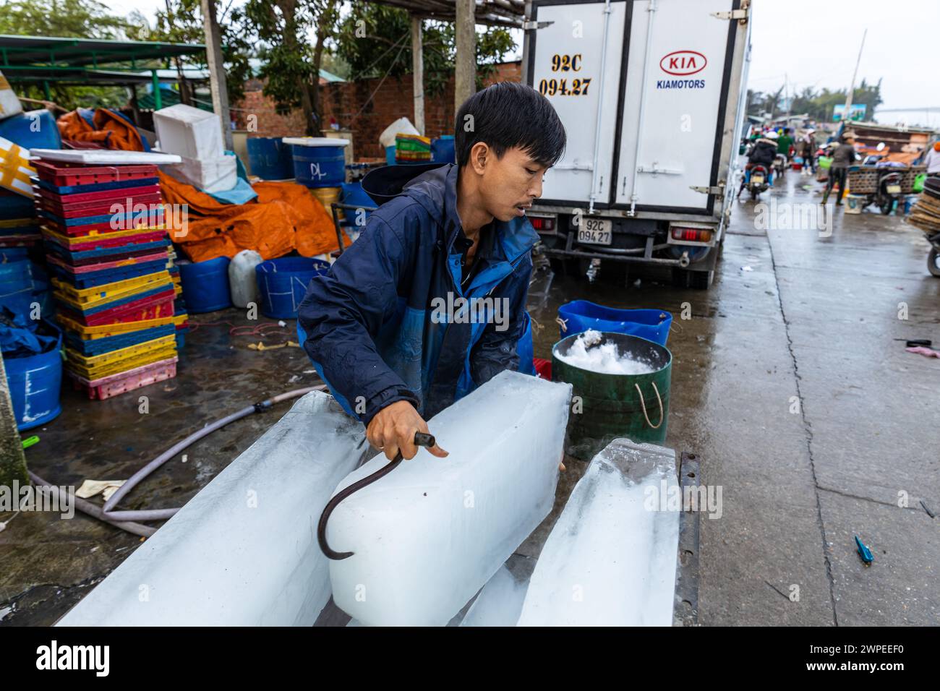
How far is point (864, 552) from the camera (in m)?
2.508
